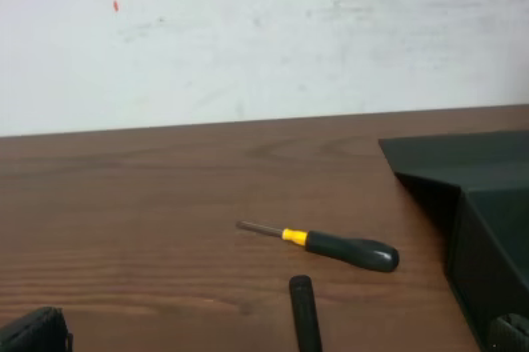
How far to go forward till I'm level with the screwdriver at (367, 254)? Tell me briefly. 21.4 cm forward.
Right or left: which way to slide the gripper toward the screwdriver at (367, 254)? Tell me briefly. For the screwdriver at (367, 254), it's right.
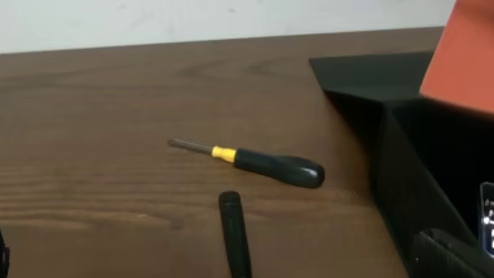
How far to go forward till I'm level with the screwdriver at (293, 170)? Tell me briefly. 21.4 cm forward.
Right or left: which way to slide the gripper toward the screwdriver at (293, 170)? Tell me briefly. For the screwdriver at (293, 170), it's right.
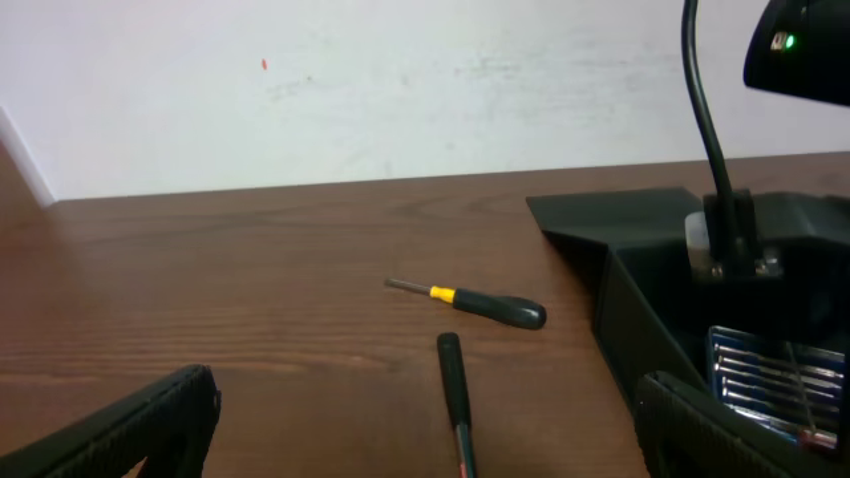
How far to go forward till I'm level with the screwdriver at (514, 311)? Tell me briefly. 21.4 cm forward.
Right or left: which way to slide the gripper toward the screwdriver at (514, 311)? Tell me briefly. For the screwdriver at (514, 311), it's right.
